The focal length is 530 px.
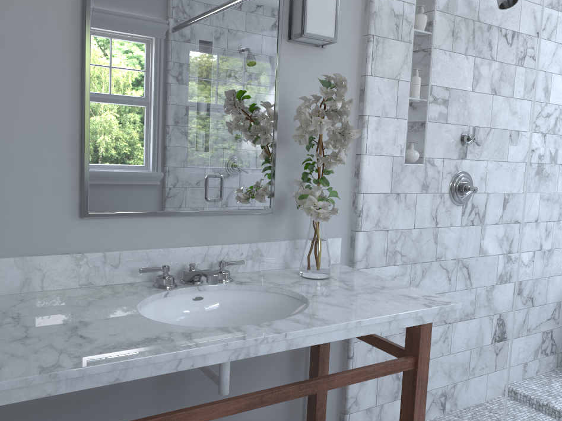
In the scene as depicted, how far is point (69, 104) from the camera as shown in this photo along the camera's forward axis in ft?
5.21

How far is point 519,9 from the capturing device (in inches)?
205

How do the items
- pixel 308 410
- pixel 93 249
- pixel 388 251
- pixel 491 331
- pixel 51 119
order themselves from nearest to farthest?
pixel 51 119
pixel 93 249
pixel 308 410
pixel 491 331
pixel 388 251

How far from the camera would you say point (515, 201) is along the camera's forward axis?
15.2 feet

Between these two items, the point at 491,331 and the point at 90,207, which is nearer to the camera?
the point at 90,207

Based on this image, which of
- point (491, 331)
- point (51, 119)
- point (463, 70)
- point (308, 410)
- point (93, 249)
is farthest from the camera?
point (463, 70)

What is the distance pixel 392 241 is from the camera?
4.75 metres

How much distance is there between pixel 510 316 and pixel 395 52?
9.27 feet

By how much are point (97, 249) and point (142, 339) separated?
547 millimetres

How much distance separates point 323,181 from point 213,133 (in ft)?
1.38

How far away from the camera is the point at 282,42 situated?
1961 millimetres

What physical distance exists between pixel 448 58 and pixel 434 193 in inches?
56.9

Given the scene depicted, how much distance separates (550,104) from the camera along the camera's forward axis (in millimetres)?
4942

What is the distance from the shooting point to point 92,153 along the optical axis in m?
1.61

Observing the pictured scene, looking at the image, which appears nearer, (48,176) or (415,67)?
(48,176)

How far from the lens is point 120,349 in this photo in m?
1.17

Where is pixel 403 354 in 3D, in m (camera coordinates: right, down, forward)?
(0.40, 0.48, 1.74)

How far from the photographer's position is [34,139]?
1545 mm

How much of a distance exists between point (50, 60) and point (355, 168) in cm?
123

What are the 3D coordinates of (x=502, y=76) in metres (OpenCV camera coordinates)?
(2.12, -1.29, 5.04)

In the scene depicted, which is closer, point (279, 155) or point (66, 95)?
point (66, 95)

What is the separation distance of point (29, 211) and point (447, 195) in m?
3.88

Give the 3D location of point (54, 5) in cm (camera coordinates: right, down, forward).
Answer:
(-67, -60, 153)
